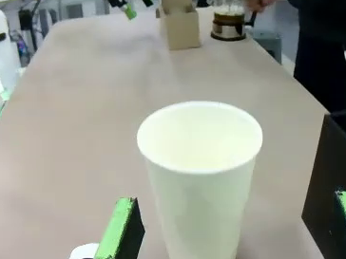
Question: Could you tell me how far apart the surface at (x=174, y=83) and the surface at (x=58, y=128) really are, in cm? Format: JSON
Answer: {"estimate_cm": 24.7}

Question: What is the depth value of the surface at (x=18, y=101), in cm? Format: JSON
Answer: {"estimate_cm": 66.6}

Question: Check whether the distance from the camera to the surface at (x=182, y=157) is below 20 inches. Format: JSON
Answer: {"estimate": true}

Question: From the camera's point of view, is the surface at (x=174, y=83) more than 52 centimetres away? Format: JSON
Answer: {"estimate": true}

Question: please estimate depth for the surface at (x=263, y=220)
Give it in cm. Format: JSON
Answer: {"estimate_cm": 37.4}

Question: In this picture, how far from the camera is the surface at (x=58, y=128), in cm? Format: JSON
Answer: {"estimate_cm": 56.8}

